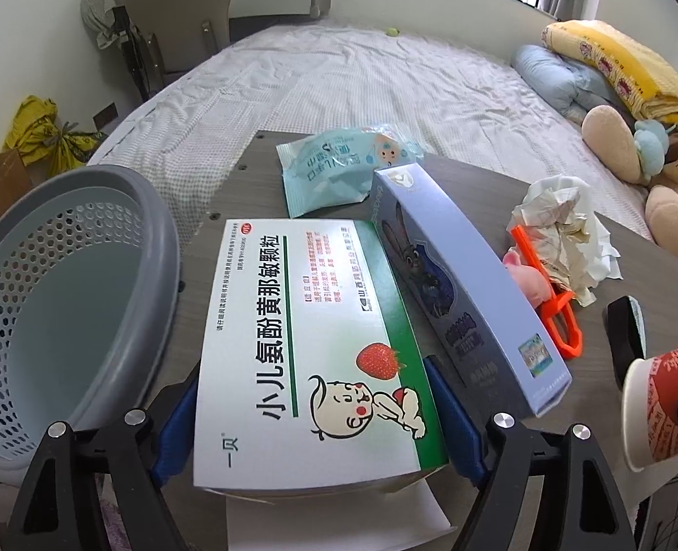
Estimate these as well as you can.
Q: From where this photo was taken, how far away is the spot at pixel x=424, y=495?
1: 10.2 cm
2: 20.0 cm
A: 1
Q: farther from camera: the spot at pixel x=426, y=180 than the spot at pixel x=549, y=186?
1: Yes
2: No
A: 2
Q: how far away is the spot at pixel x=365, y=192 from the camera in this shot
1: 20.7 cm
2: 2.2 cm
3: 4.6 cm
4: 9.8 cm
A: 1
